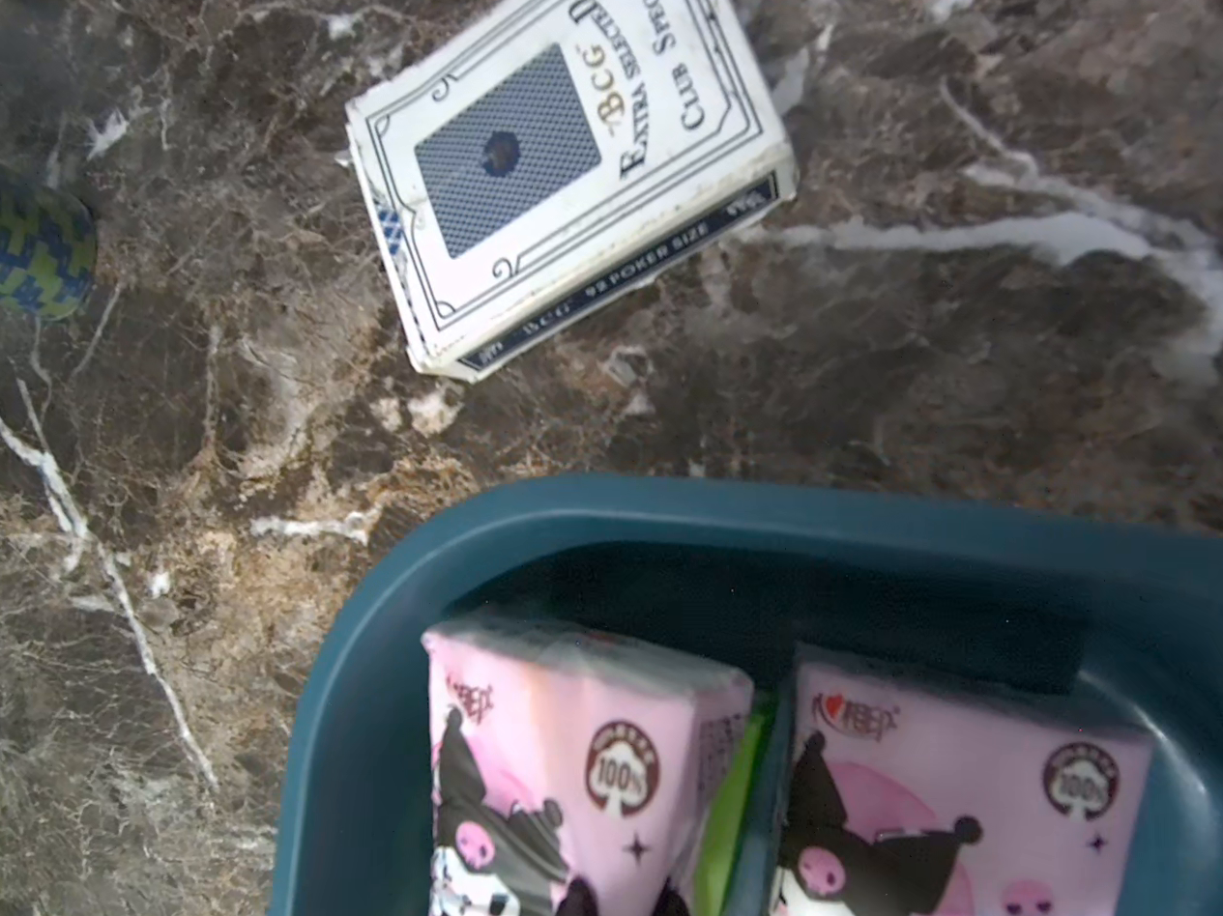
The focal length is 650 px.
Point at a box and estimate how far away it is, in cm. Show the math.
Position in the image: (578, 141)
Edges: (380, 248), (744, 39)
Size in the image = √((744 − 380)² + (248 − 39)²) = 420 px
Real size ≈ 9.1 cm
Depth = focal length × real size ÷ size in the image = 650 × 9.1 ÷ 420 = 14.1 cm
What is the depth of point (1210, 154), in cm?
12.3
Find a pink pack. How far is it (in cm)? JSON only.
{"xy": [959, 826], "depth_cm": 10.5}
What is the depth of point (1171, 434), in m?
0.124
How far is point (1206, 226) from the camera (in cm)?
12.3
